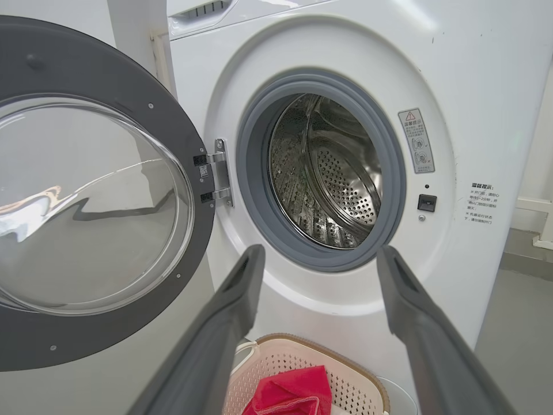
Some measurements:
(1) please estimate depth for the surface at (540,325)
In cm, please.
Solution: 69.1 centimeters
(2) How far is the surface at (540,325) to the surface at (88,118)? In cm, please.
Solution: 114.8 centimeters
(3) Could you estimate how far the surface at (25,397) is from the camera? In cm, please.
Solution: 64.4 centimeters
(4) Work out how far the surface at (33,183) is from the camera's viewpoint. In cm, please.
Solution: 41.0 centimeters
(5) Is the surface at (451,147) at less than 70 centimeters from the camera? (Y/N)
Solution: Y
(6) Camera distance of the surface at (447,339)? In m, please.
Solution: 0.062 meters
